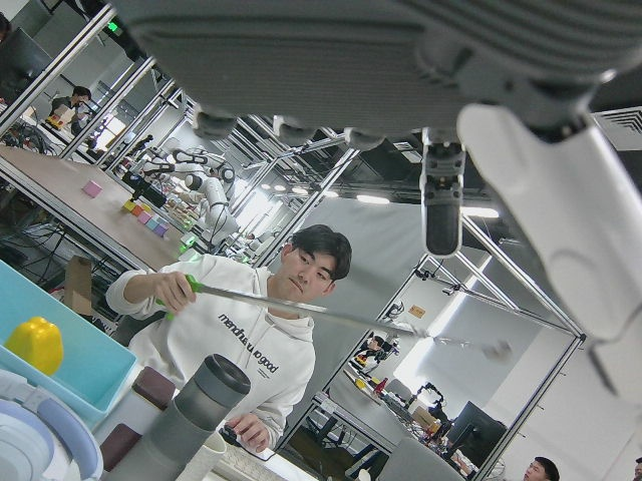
Q1. Depth of the point at (107,219) from the viewer? Measure in m.
A1. Roughly 2.269 metres.

Q2. Depth of the point at (533,251) from the viewer? Measure in m.
A2. Roughly 0.085 metres.

Q3. Depth of the point at (556,208) from the viewer? Measure in m.
A3. Roughly 0.076 metres.

Q4. Depth of the point at (505,38) from the viewer? Measure in m.
A4. Roughly 0.065 metres.

